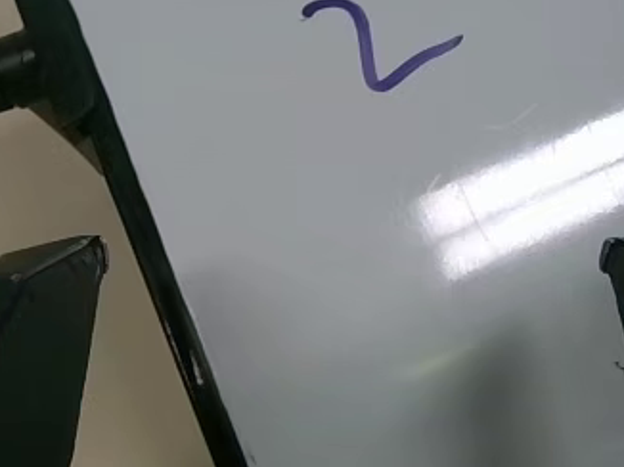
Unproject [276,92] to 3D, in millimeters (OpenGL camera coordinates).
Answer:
(-6, 25, -134)

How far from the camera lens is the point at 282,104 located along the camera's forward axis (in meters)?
0.133

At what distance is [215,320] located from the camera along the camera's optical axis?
12.4 cm

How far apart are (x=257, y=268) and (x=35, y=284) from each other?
0.169ft

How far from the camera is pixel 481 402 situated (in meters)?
0.120

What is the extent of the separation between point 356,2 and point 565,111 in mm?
42

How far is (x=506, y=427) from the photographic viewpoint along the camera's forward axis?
119mm

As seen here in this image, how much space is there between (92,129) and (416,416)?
7.4 centimetres

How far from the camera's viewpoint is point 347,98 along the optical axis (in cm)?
13.4

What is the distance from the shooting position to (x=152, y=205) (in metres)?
0.130

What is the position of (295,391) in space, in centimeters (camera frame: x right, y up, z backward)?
(-0.3, -2.5, -12.1)

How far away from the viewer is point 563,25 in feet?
0.449

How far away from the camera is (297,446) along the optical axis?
0.119 metres

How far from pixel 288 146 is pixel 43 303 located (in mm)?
61

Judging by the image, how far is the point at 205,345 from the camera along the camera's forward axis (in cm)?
12.3

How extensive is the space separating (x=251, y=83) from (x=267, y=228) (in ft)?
0.089

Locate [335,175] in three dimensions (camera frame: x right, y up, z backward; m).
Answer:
(0.004, 0.010, -0.130)
